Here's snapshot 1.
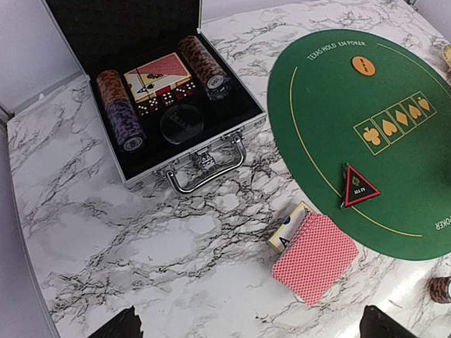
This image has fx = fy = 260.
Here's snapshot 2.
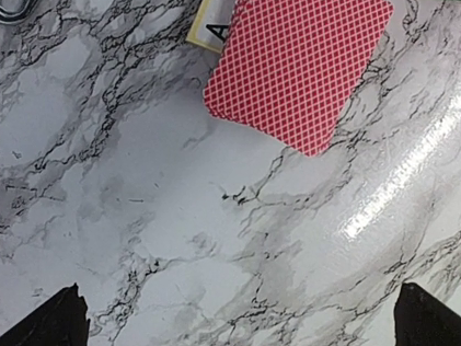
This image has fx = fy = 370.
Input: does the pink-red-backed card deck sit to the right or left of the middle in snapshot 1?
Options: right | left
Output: right
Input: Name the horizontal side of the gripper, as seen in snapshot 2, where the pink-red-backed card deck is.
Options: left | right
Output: right
